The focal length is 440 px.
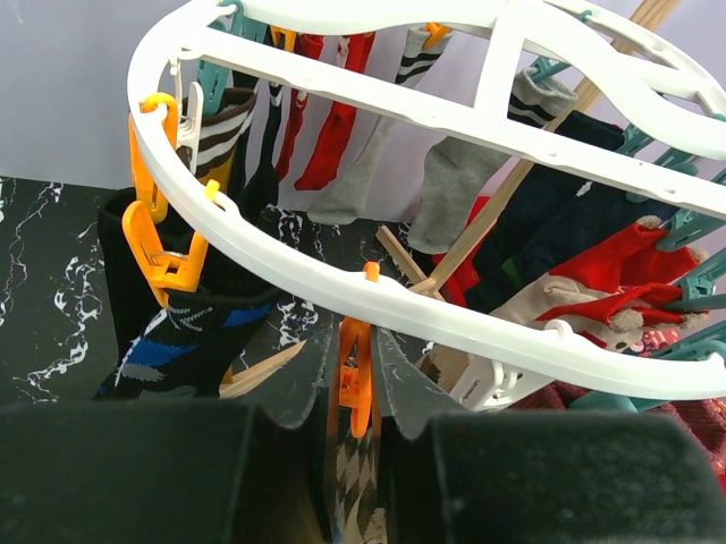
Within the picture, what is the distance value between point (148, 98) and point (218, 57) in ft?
0.182

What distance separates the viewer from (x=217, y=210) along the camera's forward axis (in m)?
0.151

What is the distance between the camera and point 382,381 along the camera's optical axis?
93 mm

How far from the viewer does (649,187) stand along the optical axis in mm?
229

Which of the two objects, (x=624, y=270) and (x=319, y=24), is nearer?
(x=319, y=24)

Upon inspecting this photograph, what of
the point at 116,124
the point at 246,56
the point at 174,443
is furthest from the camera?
the point at 116,124

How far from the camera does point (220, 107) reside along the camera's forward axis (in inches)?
11.61

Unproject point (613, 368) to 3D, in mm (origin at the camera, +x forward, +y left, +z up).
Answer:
(139, -79, -29)

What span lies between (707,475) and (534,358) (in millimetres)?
115

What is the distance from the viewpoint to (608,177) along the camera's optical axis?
9.13 inches

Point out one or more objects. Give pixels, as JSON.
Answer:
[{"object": "orange clip", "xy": [354, 380]}]

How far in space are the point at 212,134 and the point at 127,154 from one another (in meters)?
0.387

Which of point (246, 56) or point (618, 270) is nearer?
point (246, 56)

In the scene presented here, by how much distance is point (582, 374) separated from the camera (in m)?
0.140

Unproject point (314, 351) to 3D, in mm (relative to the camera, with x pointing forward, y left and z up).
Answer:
(110, 12, -19)

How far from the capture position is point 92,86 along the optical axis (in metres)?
0.513

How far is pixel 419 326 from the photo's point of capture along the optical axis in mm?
133

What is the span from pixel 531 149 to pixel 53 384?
1.737ft
